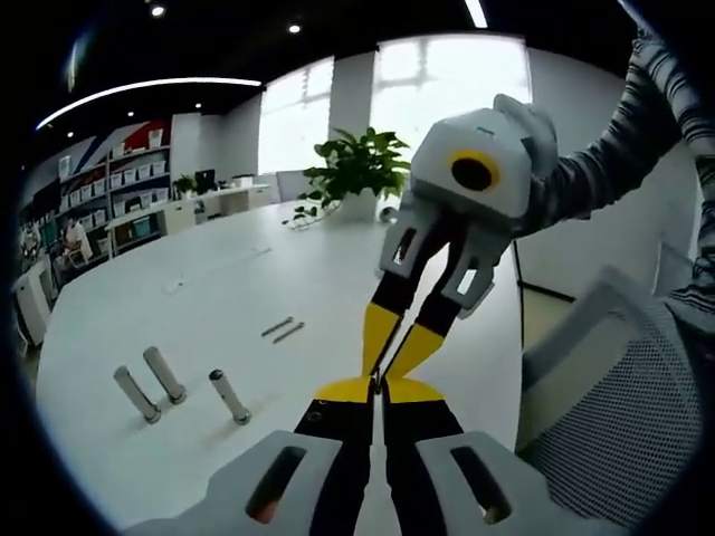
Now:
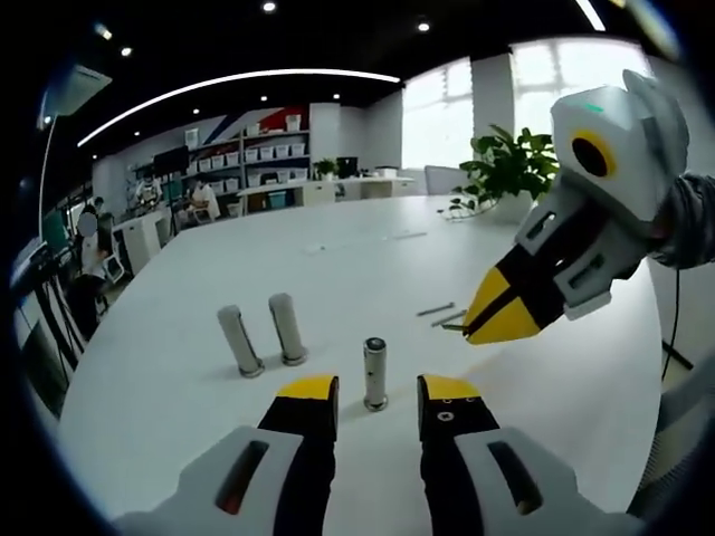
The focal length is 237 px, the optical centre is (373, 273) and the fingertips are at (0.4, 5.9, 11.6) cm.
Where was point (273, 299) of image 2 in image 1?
[145, 353]
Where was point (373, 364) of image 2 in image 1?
[222, 389]
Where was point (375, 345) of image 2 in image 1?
[217, 375]
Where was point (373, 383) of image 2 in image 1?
[229, 403]
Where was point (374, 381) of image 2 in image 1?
[228, 402]
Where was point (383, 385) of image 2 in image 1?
[239, 403]
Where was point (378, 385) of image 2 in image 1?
[234, 404]
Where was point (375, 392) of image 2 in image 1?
[236, 409]
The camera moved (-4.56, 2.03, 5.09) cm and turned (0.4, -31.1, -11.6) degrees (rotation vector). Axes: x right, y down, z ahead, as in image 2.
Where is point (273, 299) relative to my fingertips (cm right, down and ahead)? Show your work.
Same point in image 1: (145, 353)
Lens distortion: too large to triangulate
Depth ≈ 17.6 cm
Right of the camera ≈ -8.0 cm
Down from the camera ≈ 2.1 cm
Offset = (right, down, depth) - fingertips = (-8.0, 2.1, 17.6) - (0.4, 5.9, 11.6) = (-8.4, -3.8, 6.0) cm
Between the fingers? no
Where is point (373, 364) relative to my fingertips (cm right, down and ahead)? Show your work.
Same point in image 1: (222, 389)
Lens distortion: too large to triangulate
Depth ≈ 13.5 cm
Right of the camera ≈ 0.0 cm
Down from the camera ≈ 5.5 cm
Offset = (right, down, depth) - fingertips = (0.0, 5.5, 13.5) - (0.4, 5.9, 11.6) = (-0.4, -0.4, 1.9) cm
Between the fingers? no
